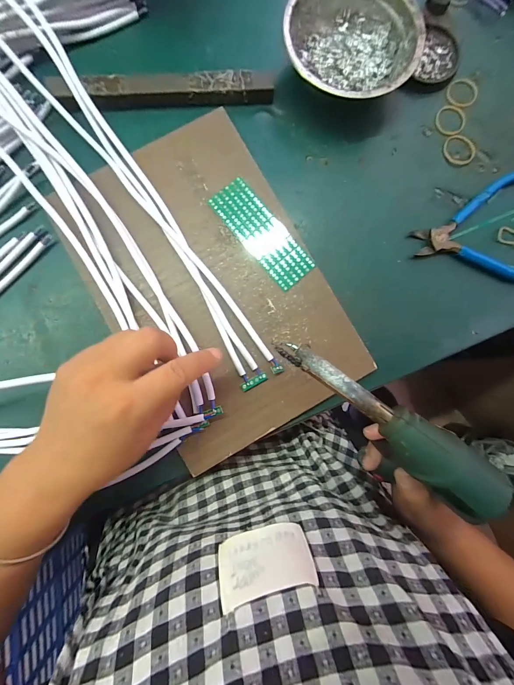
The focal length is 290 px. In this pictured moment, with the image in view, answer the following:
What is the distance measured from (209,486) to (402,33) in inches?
18.71

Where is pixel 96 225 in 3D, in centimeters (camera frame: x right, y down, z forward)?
(-14.7, -10.7, 26.7)

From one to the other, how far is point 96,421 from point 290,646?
0.16m

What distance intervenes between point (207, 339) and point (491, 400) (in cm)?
86.5

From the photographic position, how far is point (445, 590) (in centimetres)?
17.6

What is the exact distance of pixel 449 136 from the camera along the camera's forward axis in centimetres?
30.0

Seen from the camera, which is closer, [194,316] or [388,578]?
[388,578]

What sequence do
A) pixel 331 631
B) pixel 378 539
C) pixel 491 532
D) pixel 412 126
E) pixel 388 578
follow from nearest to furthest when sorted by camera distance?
pixel 331 631
pixel 388 578
pixel 378 539
pixel 412 126
pixel 491 532

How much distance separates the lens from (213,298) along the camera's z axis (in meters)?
0.27

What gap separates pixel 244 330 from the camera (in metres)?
0.28

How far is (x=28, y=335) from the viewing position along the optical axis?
0.28 meters

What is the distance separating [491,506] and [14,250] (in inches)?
17.16

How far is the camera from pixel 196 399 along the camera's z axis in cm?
26.3

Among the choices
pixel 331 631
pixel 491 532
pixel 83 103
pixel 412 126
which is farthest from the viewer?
pixel 491 532

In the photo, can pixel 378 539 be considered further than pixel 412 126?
No

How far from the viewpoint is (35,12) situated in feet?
0.82

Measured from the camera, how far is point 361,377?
10.90 inches

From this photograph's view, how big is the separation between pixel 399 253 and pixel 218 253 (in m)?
0.18

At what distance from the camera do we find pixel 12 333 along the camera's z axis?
0.902 feet

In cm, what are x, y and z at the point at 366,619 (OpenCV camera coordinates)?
(5.9, 15.0, 15.9)

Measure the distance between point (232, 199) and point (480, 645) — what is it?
0.35 metres

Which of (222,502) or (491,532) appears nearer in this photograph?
(222,502)

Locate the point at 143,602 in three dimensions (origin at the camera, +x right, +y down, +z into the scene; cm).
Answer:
(-6.7, 15.4, 17.3)
